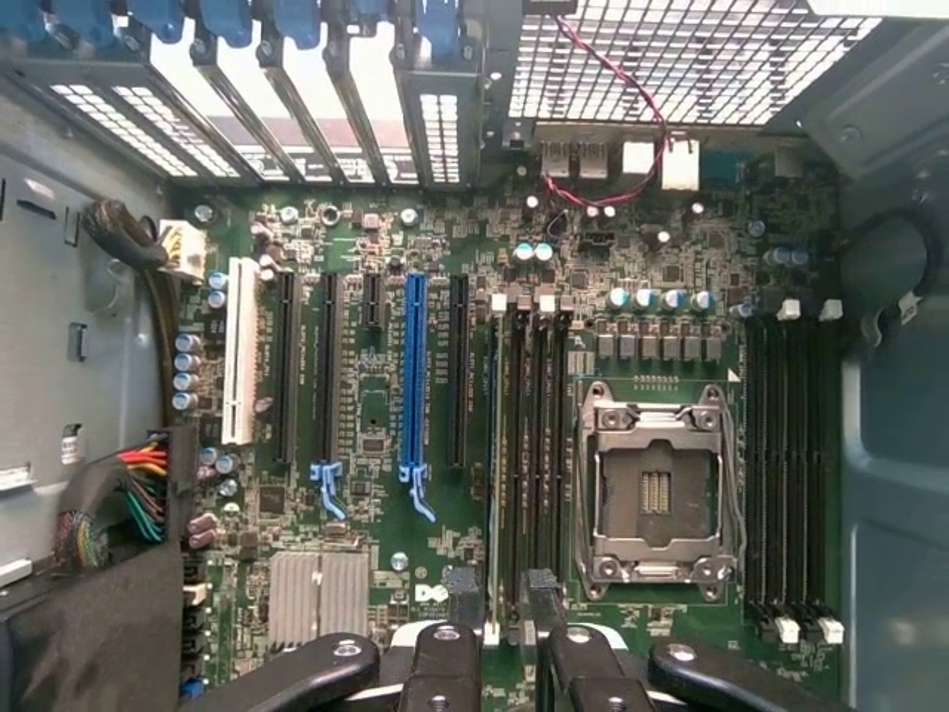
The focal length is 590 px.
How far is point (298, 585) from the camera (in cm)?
27.0
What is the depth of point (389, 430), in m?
0.28
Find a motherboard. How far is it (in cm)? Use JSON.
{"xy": [506, 381], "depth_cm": 28.4}
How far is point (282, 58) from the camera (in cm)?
17.9
